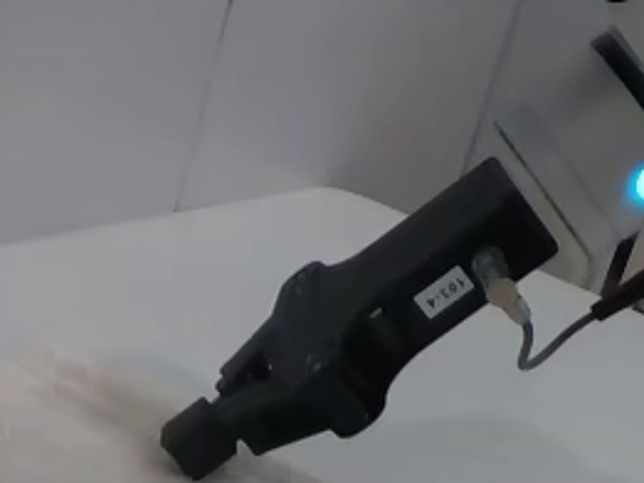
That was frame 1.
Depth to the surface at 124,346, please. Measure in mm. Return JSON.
{"estimate_mm": 617}
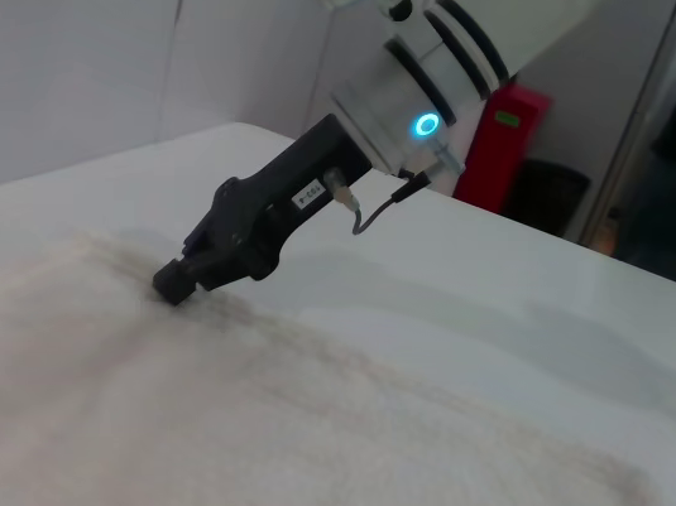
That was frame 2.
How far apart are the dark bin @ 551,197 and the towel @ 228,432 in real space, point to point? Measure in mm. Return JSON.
{"estimate_mm": 2438}
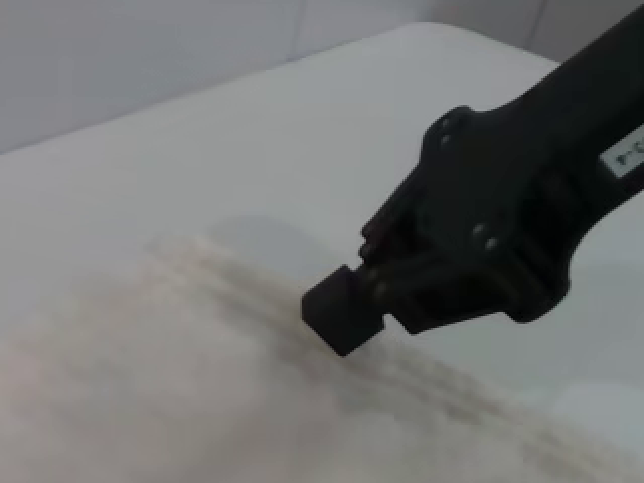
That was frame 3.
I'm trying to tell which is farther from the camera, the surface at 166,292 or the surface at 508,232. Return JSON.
{"estimate": "surface at 166,292"}
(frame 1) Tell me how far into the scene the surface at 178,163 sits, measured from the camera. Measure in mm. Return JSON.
{"estimate_mm": 780}
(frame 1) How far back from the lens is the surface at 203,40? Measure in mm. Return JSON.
{"estimate_mm": 752}
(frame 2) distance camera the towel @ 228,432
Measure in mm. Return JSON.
{"estimate_mm": 369}
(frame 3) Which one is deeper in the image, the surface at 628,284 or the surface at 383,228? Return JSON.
{"estimate": "surface at 628,284"}
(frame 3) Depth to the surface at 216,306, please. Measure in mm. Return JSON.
{"estimate_mm": 401}
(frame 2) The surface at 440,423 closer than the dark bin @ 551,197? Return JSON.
{"estimate": true}
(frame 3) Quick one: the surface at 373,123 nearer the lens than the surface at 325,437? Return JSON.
{"estimate": false}
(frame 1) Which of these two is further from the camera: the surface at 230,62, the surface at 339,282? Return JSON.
{"estimate": "surface at 230,62"}
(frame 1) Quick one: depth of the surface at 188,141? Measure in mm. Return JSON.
{"estimate_mm": 779}
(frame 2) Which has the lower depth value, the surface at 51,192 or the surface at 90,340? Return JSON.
{"estimate": "surface at 90,340"}
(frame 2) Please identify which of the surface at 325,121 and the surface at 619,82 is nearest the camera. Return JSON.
{"estimate": "surface at 325,121"}
